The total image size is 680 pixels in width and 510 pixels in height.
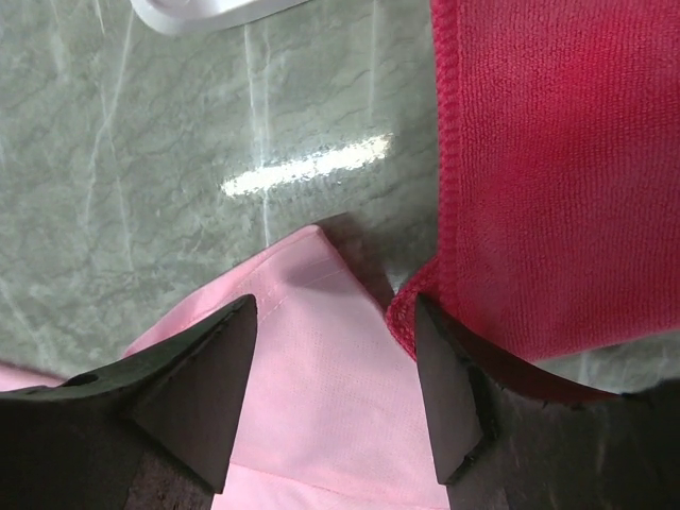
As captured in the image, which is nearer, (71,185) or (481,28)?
(481,28)

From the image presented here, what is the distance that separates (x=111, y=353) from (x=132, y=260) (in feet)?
0.218

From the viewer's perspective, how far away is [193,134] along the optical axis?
159mm

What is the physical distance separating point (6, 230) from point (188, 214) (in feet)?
0.416

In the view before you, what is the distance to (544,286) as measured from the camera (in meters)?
0.125

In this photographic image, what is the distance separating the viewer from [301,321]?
0.172 m

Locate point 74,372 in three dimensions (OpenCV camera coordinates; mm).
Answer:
(-164, 71, 247)

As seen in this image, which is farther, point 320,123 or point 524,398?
point 320,123

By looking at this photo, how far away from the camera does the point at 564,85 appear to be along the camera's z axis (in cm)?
10.7

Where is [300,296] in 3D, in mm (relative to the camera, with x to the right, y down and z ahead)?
(-19, 18, 168)

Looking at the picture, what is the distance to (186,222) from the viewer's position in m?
0.176

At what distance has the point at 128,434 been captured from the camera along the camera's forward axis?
0.212 feet

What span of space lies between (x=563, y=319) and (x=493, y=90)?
0.071 meters

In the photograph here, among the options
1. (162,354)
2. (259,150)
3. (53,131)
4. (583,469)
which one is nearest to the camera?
(583,469)

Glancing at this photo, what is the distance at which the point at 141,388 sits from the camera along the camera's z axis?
70mm

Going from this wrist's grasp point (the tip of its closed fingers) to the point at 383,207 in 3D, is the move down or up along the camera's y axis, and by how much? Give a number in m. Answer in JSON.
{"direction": "up", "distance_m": 0.034}

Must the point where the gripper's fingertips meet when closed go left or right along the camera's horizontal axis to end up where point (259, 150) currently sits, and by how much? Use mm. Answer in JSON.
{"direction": "left", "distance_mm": 27}

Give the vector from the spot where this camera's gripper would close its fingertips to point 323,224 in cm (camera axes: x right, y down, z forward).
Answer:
(-0.4, -2.9, 0.4)

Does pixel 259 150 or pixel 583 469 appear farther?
pixel 259 150

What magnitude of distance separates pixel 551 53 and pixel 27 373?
13.02 inches

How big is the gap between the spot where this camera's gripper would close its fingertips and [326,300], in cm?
1.5

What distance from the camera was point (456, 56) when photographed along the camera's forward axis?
0.112 meters

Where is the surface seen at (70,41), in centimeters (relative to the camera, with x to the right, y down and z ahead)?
(-11.1, -8.4, 16.4)

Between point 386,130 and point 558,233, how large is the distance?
0.060 meters

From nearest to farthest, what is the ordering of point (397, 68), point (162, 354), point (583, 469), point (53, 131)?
point (583, 469), point (162, 354), point (397, 68), point (53, 131)

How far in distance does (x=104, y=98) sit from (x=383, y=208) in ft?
0.406

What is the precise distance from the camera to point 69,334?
0.235 m
